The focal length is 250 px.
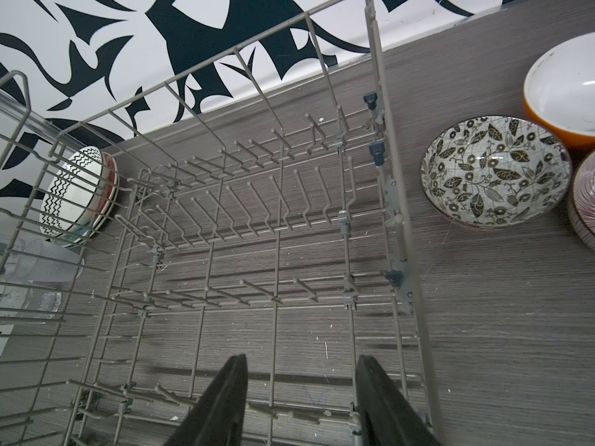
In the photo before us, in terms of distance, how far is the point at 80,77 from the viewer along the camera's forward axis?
0.560 meters

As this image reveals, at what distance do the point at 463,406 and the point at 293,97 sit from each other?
1.569 feet

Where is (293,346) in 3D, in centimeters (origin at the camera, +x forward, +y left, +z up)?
(30.1, 0.5, -13.9)

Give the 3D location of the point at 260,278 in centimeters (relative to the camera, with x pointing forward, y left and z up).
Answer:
(35.4, 5.2, -7.4)

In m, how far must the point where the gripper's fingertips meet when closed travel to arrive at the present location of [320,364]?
0.211

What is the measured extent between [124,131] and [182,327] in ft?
1.854

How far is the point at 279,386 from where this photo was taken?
29.1 centimetres

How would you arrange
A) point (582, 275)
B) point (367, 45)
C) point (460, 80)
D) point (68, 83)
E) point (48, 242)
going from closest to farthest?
point (582, 275), point (460, 80), point (367, 45), point (48, 242), point (68, 83)

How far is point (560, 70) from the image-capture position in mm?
252

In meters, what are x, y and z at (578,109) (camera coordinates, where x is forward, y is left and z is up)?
(0.257, -0.300, 0.113)

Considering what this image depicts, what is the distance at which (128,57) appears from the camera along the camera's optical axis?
0.515 meters

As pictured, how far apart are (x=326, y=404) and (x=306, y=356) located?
1.90 inches

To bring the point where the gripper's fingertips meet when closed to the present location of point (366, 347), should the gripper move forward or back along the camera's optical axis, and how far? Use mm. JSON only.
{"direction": "forward", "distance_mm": 171}

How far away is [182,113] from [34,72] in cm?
29.7

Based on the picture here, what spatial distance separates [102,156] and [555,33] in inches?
30.70

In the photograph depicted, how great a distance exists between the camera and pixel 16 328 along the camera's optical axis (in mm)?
590

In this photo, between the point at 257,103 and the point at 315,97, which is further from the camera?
the point at 257,103

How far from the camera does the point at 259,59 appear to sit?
0.488 meters

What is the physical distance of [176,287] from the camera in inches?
16.55

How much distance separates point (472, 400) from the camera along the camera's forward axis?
217mm

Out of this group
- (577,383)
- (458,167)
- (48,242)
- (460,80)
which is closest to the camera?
(577,383)

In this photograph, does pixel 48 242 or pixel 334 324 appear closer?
pixel 334 324

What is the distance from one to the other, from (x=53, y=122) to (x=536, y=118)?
995 millimetres

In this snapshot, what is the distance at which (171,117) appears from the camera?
63.4cm

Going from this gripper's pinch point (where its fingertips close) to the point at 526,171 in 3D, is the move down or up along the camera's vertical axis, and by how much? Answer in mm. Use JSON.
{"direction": "up", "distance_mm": 100}

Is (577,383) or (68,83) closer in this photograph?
(577,383)

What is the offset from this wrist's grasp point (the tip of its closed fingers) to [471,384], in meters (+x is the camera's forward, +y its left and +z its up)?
(0.126, -0.155, -0.086)
